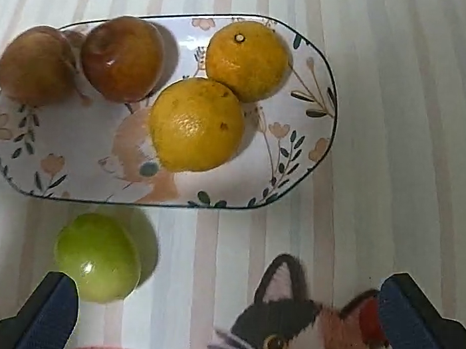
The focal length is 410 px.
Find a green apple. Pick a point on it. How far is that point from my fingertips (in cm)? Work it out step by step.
Where the fingertips would meet: pixel (229, 277), depth ≈ 12.9 cm
Green apple: pixel (98, 257), depth ≈ 24.3 cm
Ahead = object depth - fingertip depth = 24.3 - 12.9 = 11.4 cm
Right of the fingertips ≈ -8.1 cm
Down from the fingertips ≈ 2.1 cm
Distance = √(ahead² + right² + down²) = √(11.4² + (-8.1)² + 2.1²) = 14.1 cm
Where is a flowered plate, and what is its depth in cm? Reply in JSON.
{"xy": [87, 146], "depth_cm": 31.6}
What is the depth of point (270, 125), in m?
0.306
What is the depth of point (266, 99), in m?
0.313
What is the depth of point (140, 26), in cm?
28.3
